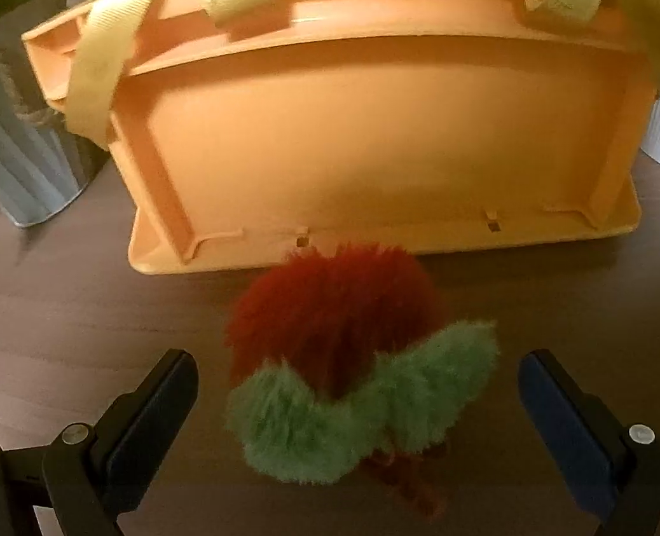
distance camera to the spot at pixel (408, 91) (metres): 0.130
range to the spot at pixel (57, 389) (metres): 0.162
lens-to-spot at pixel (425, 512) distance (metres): 0.117
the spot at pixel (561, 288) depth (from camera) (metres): 0.169
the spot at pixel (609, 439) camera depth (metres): 0.061
